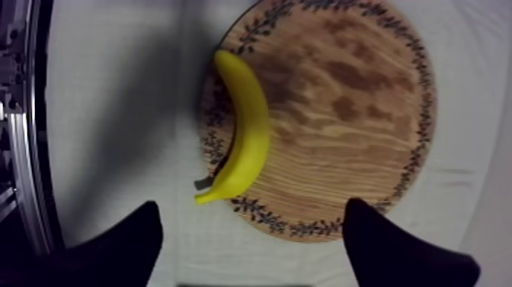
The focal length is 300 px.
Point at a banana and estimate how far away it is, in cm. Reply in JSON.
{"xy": [238, 173], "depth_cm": 26.8}
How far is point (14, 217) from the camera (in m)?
0.253
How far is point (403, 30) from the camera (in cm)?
30.7
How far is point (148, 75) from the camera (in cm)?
26.0
